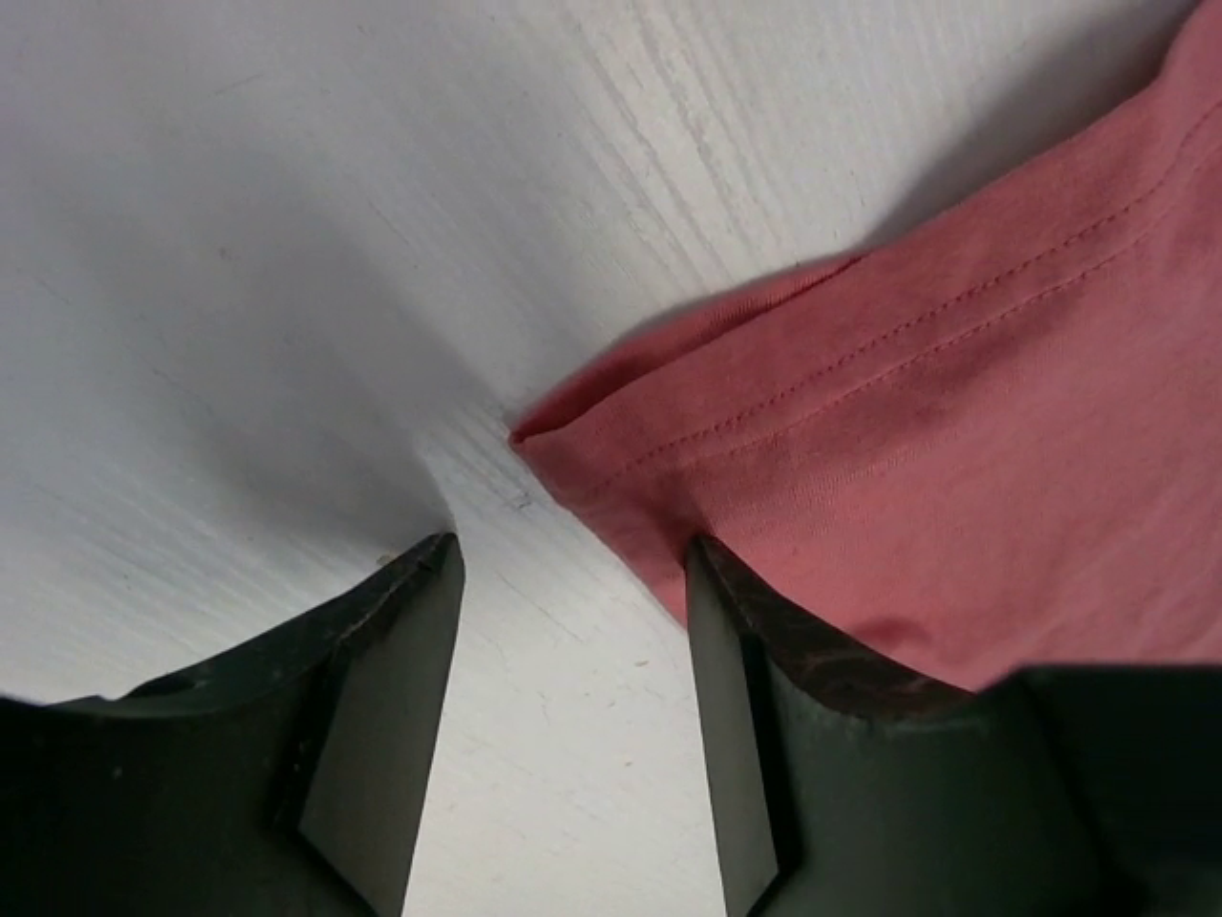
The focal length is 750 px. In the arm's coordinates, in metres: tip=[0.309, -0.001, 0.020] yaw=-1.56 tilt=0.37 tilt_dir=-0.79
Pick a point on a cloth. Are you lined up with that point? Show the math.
Cloth: pixel (948, 430)
Spot straight below the gripper: (562, 530)
Gap right in the picture ≈ 0.077 m
Gap up in the picture ≈ 0.018 m
Picture right, in the arm's axes = (cos(yaw), sin(yaw)) = (cos(-1.56), sin(-1.56)) = (0.011, -1.000)
Picture up, in the arm's axes = (-sin(yaw), cos(yaw)) = (1.000, 0.011)
Move = gap right × picture right + gap up × picture up = 0.077 × (0.011, -1.000) + 0.018 × (1.000, 0.011) = (0.019, -0.077) m
New position = tip + move = (0.309, -0.001) + (0.019, -0.077) = (0.328, -0.078) m
Distance to move = √(0.019² + (-0.077)²) = 0.079 m
Lined up (within 0.02 m)? 0.079 ≥ 0.02, so no
